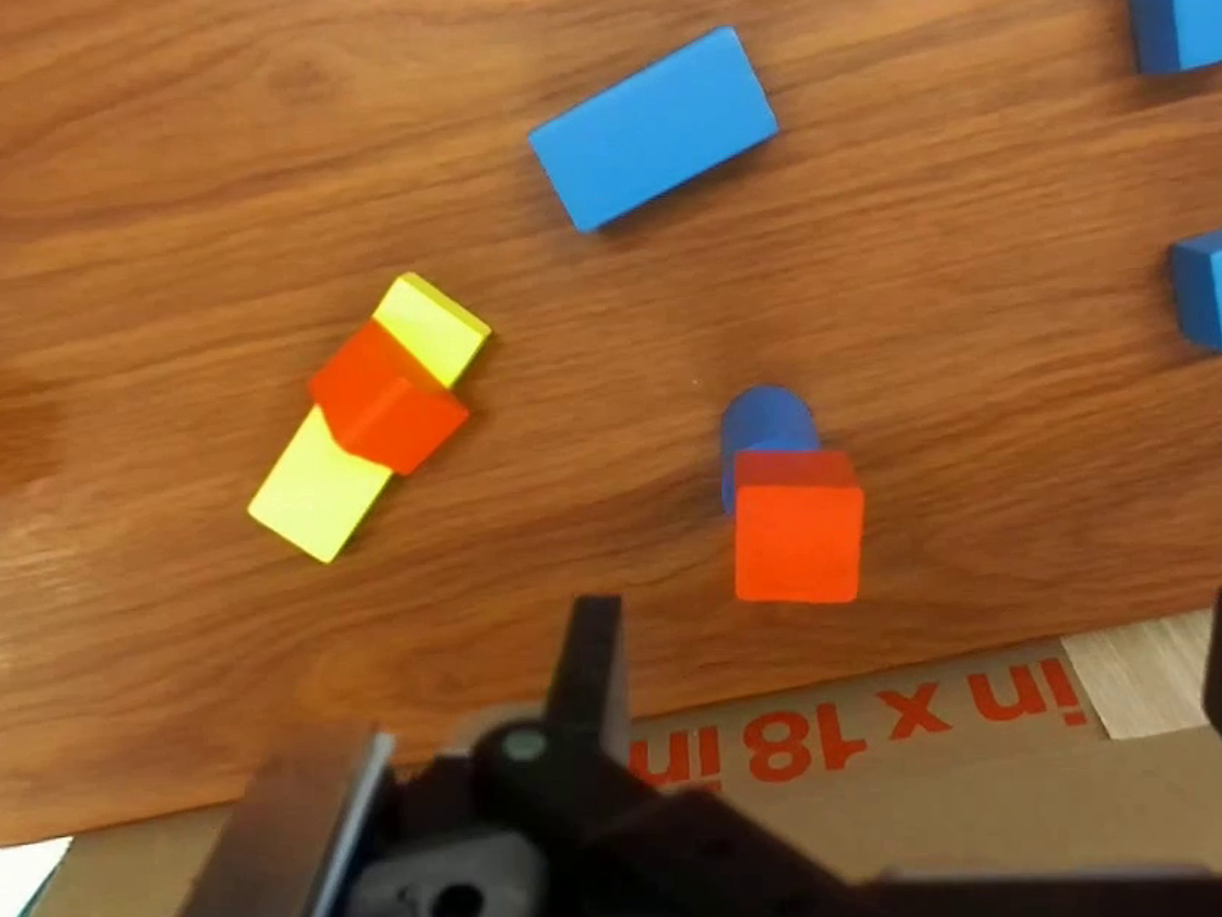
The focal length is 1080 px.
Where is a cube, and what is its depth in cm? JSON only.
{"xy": [801, 496], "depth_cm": 23.7}
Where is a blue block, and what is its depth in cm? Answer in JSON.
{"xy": [683, 114], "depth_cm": 27.1}
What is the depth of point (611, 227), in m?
0.309
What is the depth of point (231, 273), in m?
0.315
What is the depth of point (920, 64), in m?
0.294
